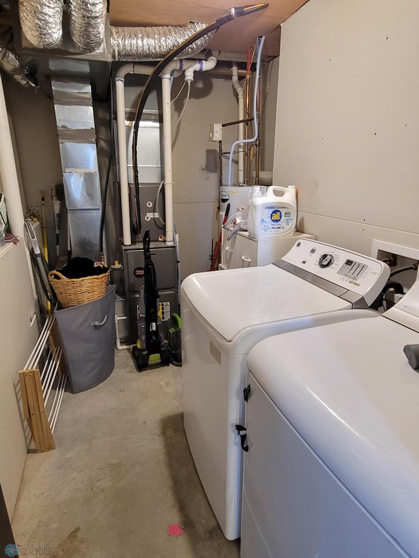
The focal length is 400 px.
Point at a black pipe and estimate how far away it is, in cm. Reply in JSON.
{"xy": [107, 178], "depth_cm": 317.4}
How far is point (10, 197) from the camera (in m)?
2.319
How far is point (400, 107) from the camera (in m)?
1.737
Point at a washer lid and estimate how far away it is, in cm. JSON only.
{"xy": [255, 297], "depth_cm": 171.7}
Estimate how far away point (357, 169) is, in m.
1.976
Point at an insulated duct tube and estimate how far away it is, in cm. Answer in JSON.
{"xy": [165, 62], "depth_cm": 262.5}
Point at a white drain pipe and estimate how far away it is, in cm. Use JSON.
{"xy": [166, 133], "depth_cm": 289.3}
